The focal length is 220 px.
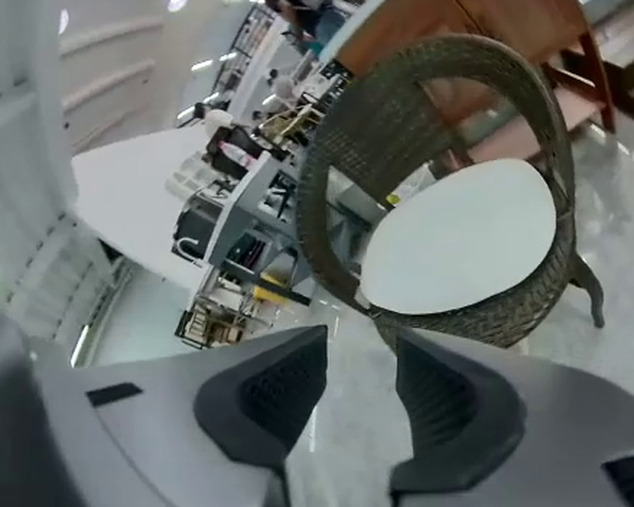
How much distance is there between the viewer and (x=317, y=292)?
1685 millimetres

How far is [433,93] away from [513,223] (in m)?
0.328

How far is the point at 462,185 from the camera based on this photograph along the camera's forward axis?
35.7cm

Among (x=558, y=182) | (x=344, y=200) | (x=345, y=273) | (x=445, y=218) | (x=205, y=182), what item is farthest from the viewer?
(x=205, y=182)

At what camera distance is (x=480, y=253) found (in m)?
0.271

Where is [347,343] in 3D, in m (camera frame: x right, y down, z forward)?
(0.153, 0.495, 1.173)

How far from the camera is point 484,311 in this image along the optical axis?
0.773ft

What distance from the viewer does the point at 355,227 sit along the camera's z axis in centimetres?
131.5

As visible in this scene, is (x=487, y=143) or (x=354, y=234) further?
(x=354, y=234)

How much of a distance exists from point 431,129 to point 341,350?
1.149 metres

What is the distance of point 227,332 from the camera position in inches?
125.27

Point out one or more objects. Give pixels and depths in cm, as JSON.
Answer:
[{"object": "cushion", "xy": [459, 239], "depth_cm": 31.7}]

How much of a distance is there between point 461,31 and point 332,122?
1.239ft

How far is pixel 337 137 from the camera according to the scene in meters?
0.494

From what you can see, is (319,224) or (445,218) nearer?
(445,218)

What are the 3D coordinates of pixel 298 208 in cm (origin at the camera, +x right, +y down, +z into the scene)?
(-4.9, -11.1, 54.6)

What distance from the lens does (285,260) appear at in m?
2.066

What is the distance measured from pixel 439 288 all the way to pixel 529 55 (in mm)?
599
